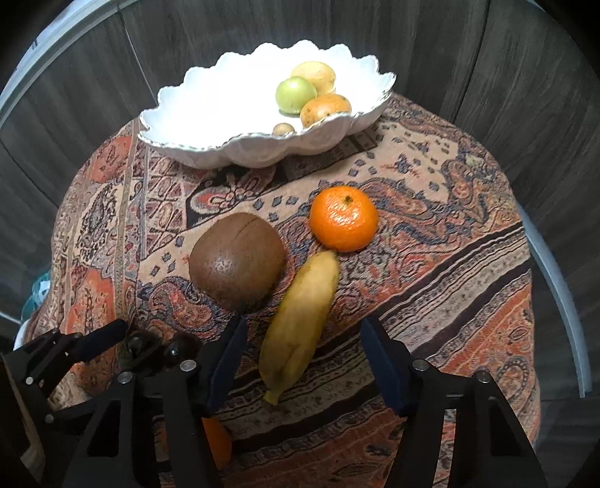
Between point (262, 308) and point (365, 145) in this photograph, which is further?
point (365, 145)

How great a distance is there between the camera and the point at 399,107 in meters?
0.25

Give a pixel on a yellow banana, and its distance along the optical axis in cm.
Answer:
[300,323], 12.4 cm

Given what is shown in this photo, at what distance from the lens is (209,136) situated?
0.743 feet

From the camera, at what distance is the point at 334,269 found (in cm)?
14.0

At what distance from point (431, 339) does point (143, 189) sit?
315mm

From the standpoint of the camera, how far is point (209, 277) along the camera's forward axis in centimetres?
12.1

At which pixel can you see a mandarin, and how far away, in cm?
(343, 218), 14.1 cm

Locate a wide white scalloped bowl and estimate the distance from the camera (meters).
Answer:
[210, 150], 0.147 meters

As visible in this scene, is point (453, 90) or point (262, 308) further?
point (453, 90)

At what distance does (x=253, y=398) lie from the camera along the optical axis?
0.13 metres

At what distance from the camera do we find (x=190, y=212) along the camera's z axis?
193mm

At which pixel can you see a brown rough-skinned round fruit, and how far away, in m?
(236,263), 0.121 m

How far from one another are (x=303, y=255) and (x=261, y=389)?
0.10 m

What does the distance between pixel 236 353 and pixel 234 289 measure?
0.04 metres

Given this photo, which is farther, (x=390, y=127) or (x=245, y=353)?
(x=390, y=127)

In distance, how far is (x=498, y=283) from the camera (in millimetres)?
145

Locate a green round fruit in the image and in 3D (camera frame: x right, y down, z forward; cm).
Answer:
(294, 94), at (-0.9, -17.8, 20.6)

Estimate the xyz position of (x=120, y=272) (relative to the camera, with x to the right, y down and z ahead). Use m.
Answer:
(-0.173, 0.013, 0.168)

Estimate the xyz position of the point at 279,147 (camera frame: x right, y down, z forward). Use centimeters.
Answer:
(-1.7, -7.9, 15.2)

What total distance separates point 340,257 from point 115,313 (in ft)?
0.66

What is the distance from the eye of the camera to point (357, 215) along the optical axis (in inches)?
5.51
